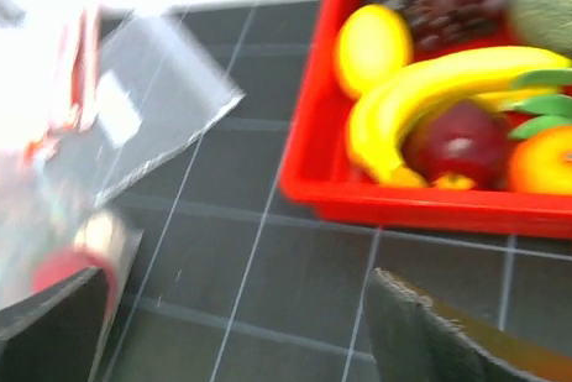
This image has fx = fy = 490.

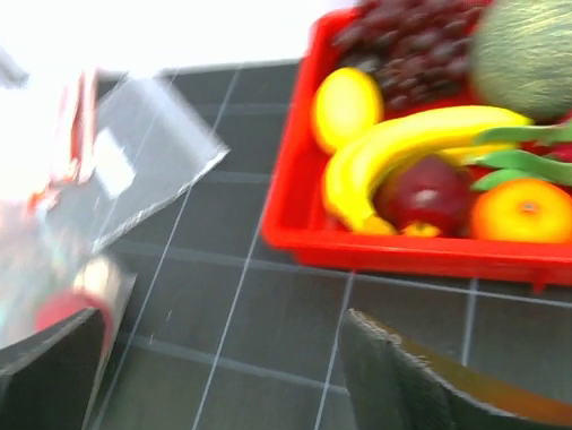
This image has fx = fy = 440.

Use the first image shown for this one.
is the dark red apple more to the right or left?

right

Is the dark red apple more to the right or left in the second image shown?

right

